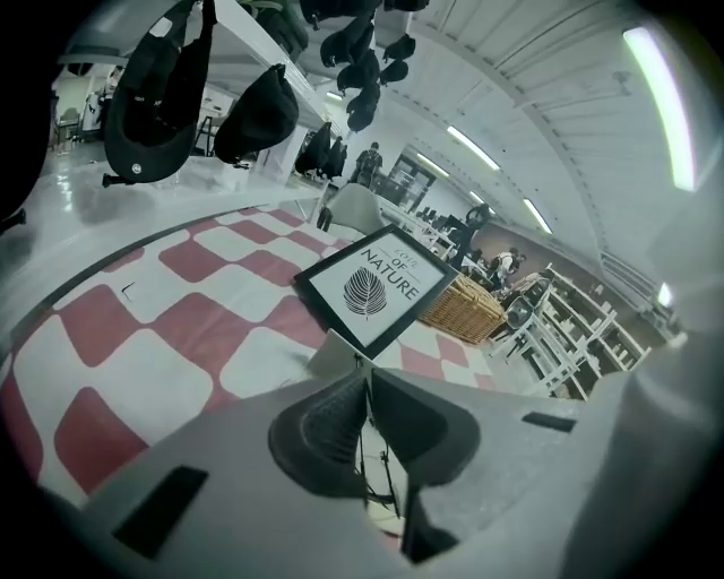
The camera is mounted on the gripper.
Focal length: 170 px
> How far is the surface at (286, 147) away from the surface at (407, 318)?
The Euclidean distance from the surface at (286, 147) to the surface at (407, 318) measures 152.7 cm.
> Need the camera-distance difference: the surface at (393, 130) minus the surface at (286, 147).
The surface at (393, 130) sits deeper in the scene than the surface at (286, 147), by 224.2 cm.
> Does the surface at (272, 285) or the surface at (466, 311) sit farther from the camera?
Of the surface at (272, 285) and the surface at (466, 311), the one sitting further away is the surface at (466, 311).
